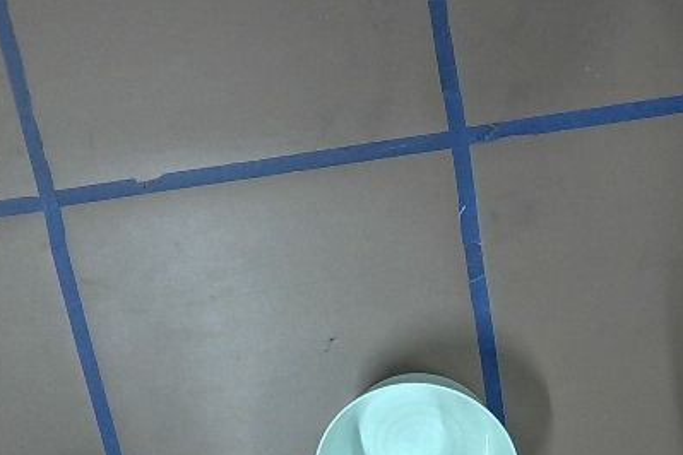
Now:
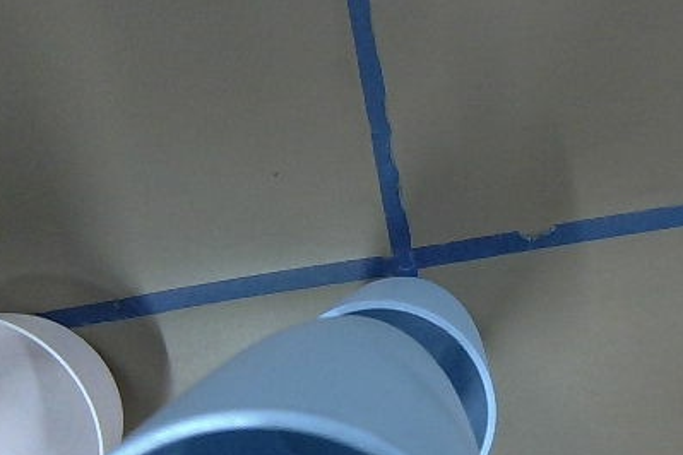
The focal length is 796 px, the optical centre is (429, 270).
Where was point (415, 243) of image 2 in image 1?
[56, 186]
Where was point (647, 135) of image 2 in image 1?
[226, 106]
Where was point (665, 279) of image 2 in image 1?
[247, 218]
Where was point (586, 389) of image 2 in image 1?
[195, 301]
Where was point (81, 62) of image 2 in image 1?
out of view
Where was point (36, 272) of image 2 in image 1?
out of view
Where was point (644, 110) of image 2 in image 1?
[221, 86]
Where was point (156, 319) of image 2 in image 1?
out of view
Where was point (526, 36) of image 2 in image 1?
[127, 26]
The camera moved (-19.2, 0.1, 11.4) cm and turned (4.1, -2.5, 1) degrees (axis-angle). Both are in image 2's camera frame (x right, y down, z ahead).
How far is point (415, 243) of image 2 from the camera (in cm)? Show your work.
Match in image 1: (56, 186)
Lens distortion: small
Corrected for the turn = (56, 186) rotated by (-4.1, 2.5, -1) degrees = (98, 250)
Parallax in x = 98 - 415 = -317 px
Pixels from centre = 98 - 429 = -331 px
Depth = (focal length * move right - pixels from centre * move ahead) / parallax = (796 * (-19.2) - (-331) * 11.4) / (-317) = (-15283.2 - (-3773.4)) / (-317) = -11509.8 / (-317) = 36.3 cm
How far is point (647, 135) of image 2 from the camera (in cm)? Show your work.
Match in image 1: (226, 106)
Lens distortion: small
Corrected for the turn = (226, 106) rotated by (-4.1, 2.5, -1) degrees = (263, 169)
Parallax in x = 263 - 647 = -384 px
Pixels from centre = 263 - 429 = -166 px
Depth = (focal length * move right - pixels from centre * move ahead) / parallax = (796 * (-19.2) - (-166) * 11.4) / (-384) = (-15283.2 - (-1892.4)) / (-384) = -13390.8 / (-384) = 34.9 cm
